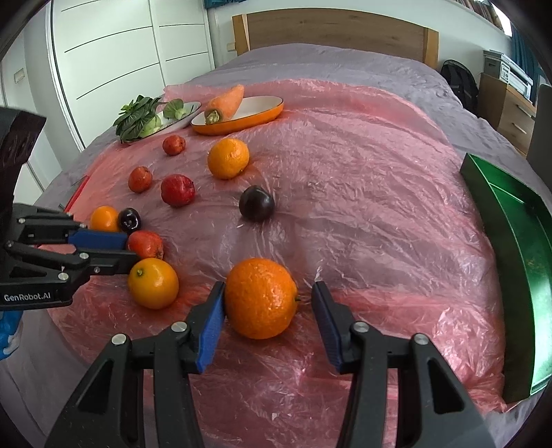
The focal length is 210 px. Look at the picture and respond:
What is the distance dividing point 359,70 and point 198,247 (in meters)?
1.065

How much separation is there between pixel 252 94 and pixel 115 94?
0.961 meters

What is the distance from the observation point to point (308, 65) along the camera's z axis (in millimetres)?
761

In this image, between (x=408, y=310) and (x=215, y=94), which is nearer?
(x=408, y=310)

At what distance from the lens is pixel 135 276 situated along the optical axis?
0.382 feet

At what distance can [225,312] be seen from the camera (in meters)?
0.107

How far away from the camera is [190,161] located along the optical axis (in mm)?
240

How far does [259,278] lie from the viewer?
10.4cm

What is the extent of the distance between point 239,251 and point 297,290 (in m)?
0.051

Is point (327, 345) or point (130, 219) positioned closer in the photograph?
point (327, 345)

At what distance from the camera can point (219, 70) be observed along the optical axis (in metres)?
0.930

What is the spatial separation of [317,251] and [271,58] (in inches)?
50.71

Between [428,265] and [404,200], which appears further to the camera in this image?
[404,200]

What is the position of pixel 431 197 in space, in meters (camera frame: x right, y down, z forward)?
(0.146, -0.030, 0.150)

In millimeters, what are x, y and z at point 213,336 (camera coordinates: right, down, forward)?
(-25, 47, 84)

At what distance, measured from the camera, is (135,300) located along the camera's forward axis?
11.6 centimetres

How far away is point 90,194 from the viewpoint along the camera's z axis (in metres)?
0.232
